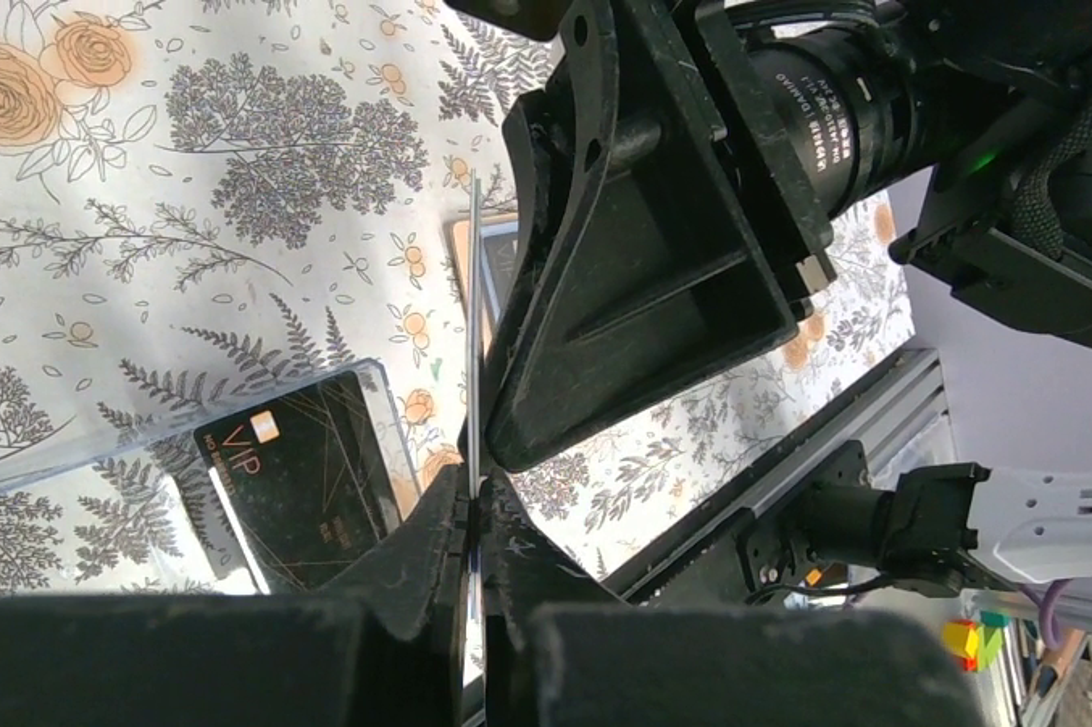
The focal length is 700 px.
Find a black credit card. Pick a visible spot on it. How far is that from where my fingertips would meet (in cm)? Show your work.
Where the fingertips would meet: at (472, 482), depth ~ 14.9 cm
Black credit card: at (291, 450), depth ~ 28.1 cm
Forward = object depth - fingertip depth = 28.1 - 14.9 = 13.2 cm
Right of the fingertips ~ -7.5 cm
Down from the fingertips ~ 0.4 cm
Total distance = sqrt(forward**2 + right**2 + down**2) = sqrt(13.2**2 + (-7.5)**2 + 0.4**2) = 15.2 cm
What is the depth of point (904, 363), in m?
0.74
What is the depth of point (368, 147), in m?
0.36
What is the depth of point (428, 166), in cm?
37.7
